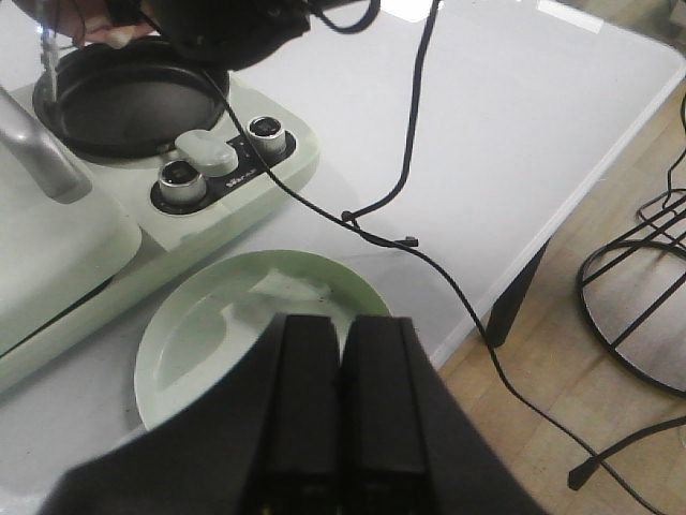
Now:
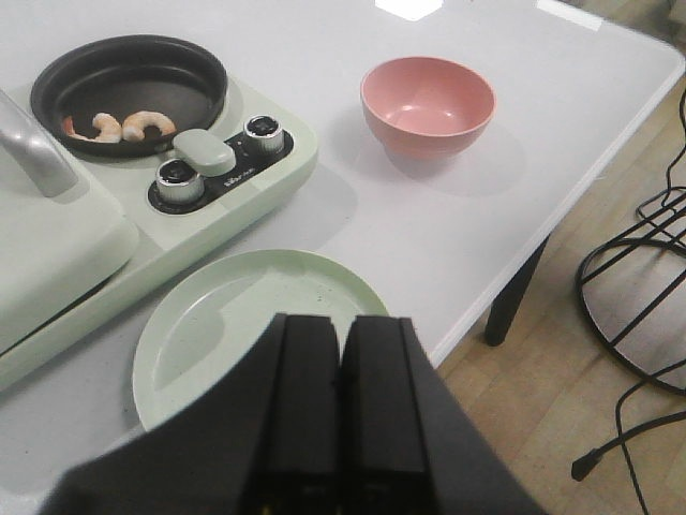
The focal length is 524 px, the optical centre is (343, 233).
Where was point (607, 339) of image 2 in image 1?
[607, 341]
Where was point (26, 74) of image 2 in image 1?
[28, 74]
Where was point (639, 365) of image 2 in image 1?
[639, 367]
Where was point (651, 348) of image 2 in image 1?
[651, 349]
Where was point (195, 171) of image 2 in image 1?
[197, 171]
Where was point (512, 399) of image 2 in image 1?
[513, 401]
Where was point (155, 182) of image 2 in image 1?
[158, 183]
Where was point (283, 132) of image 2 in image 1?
[285, 133]
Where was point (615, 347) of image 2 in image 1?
[616, 348]
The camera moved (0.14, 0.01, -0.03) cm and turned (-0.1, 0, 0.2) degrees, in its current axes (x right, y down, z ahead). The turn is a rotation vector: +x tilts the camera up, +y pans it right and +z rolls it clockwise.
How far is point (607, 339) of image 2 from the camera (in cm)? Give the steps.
Match in image 1: (607, 341)
Lens distortion: small
Corrected for the turn = (607, 341) rotated by (0.1, 0, -0.2) degrees = (607, 339)
Shift in x = 607 - 607 = 0 px, too small to triangulate
Estimated depth ≈ 130.8 cm
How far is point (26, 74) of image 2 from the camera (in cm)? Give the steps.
Match in image 1: (28, 74)
Lens distortion: small
Corrected for the turn = (28, 74) rotated by (0.1, 0, -0.2) degrees = (27, 74)
Shift in x = 27 - 26 = 1 px, too small to triangulate
Estimated depth ≈ 60.4 cm
